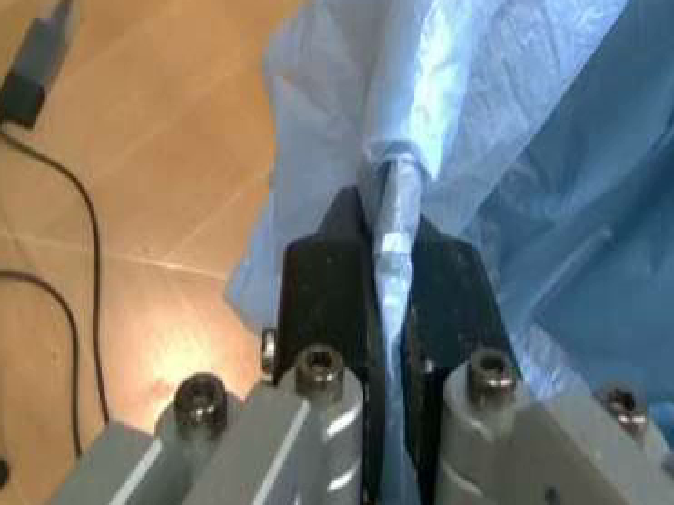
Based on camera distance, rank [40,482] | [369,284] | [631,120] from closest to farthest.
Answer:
[369,284]
[631,120]
[40,482]

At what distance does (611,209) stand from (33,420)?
2.592ft

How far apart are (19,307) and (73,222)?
0.12m

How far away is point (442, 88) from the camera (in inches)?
4.37

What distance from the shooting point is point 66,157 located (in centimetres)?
88.6

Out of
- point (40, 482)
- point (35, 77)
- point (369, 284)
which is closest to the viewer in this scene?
point (369, 284)

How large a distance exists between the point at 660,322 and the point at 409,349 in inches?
7.10

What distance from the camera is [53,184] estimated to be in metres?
0.87

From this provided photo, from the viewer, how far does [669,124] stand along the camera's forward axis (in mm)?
205

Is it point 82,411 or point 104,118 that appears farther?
point 104,118

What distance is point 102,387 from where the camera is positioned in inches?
32.38

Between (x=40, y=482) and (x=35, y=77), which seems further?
(x=35, y=77)

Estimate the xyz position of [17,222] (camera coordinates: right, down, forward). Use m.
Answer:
(-0.468, -0.034, 0.851)

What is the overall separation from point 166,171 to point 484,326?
34.14 inches

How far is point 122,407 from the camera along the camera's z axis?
0.82m

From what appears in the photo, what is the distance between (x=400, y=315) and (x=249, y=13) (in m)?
0.96

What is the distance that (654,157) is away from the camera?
21.3cm

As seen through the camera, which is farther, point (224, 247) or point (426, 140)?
point (224, 247)

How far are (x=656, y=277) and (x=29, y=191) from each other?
33.97 inches

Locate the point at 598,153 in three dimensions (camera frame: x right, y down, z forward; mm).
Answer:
(97, -28, 220)

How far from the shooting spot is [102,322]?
2.764ft

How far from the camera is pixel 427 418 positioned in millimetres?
92

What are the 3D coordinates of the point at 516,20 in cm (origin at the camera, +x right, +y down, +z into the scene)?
(4.3, -4.2, 14.0)
